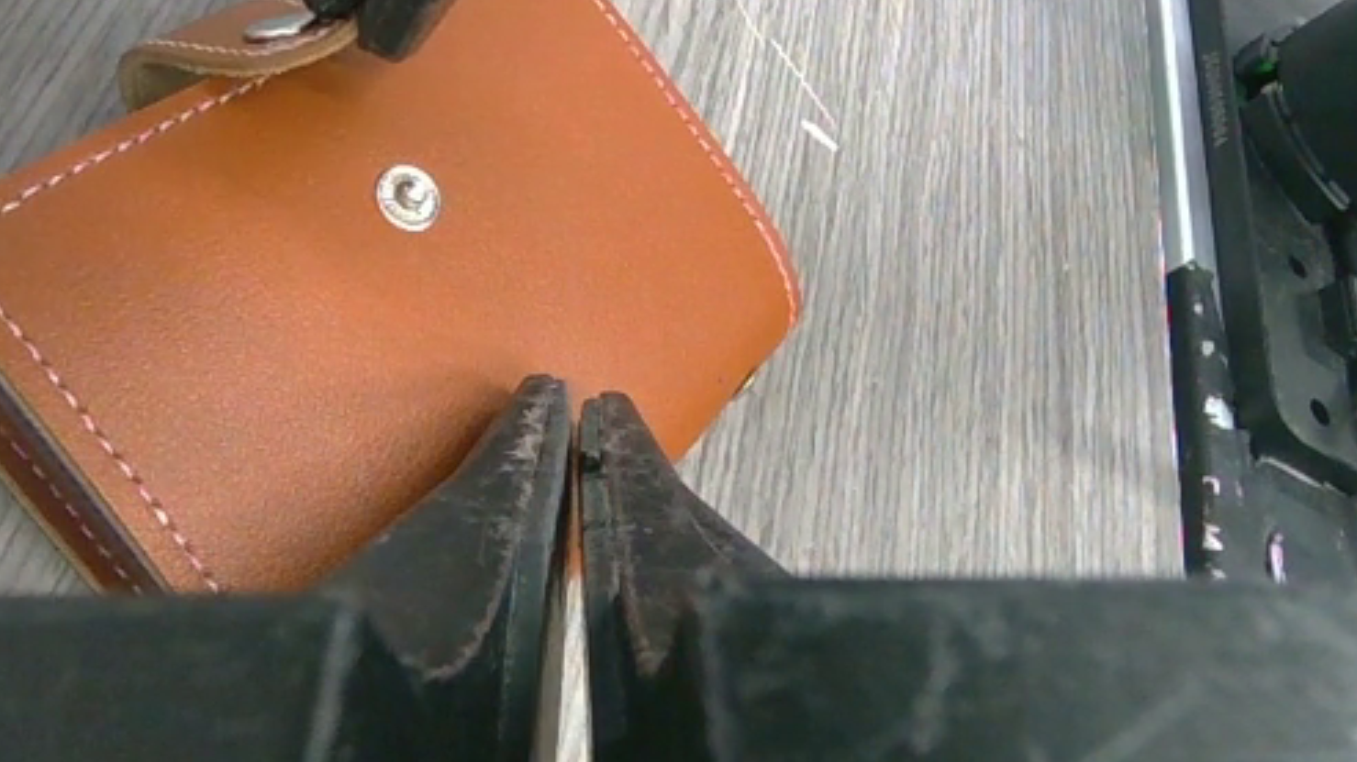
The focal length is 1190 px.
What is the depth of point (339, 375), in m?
0.135
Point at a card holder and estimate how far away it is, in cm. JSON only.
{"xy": [260, 290], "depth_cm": 13.3}
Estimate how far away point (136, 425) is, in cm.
12.1
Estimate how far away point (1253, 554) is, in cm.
24.1
